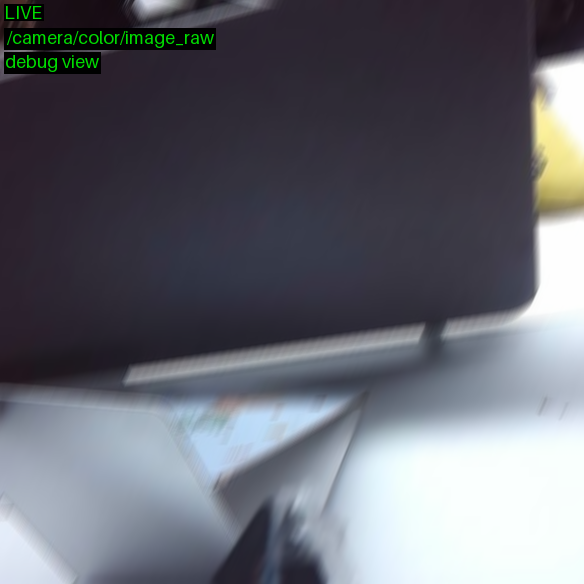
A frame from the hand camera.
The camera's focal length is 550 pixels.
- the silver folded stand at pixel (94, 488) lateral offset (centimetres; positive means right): -14.1
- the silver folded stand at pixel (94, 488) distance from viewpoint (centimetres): 34.3
